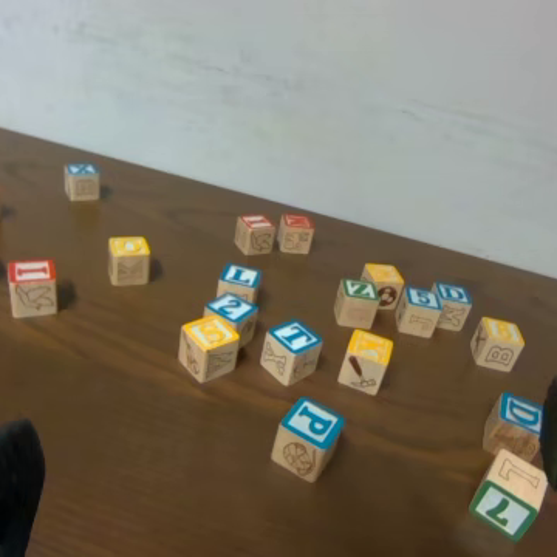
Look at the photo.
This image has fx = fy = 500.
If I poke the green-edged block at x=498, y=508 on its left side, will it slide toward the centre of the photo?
no
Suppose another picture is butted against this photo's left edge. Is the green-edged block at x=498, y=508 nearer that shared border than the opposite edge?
no
